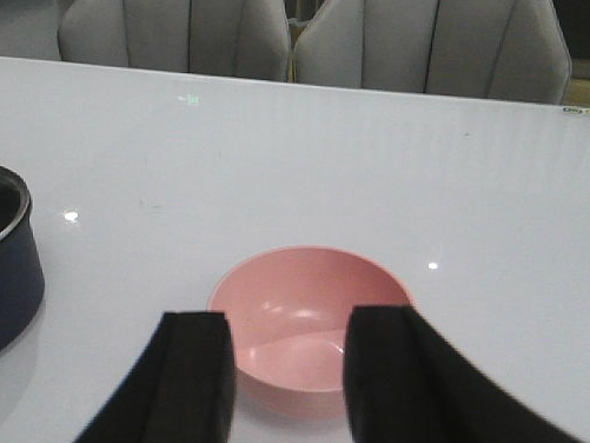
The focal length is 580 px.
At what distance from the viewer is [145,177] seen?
64.1cm

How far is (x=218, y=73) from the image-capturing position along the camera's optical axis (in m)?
1.21

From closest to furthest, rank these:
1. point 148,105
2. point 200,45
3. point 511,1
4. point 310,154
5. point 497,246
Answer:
point 497,246, point 310,154, point 148,105, point 511,1, point 200,45

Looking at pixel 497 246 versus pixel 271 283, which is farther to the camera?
pixel 497 246

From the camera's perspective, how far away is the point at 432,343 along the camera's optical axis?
101mm

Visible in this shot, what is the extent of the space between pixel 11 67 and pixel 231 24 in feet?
1.40

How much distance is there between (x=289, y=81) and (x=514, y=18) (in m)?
0.41

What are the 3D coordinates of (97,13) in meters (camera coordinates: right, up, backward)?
(-0.403, 0.423, -1.155)

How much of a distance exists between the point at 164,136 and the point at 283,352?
16.37 inches

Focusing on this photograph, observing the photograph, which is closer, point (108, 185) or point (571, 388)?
point (571, 388)

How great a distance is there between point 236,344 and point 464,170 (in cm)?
37.7

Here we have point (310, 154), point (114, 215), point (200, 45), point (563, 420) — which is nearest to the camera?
point (563, 420)

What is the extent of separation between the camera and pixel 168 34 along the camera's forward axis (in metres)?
1.21

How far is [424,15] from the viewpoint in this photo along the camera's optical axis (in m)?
1.10

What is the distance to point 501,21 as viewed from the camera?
3.378 feet

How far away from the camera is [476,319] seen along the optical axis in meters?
0.46

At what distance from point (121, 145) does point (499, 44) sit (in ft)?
2.30

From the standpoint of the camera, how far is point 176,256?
1.696ft

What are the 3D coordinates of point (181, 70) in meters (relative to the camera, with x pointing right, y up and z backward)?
(-0.246, 0.329, -1.241)

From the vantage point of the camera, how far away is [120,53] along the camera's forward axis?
120.3 cm

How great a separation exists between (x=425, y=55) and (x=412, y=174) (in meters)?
0.55

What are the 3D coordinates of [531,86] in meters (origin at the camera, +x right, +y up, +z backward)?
(0.398, 0.228, -0.988)

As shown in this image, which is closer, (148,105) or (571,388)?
(571,388)
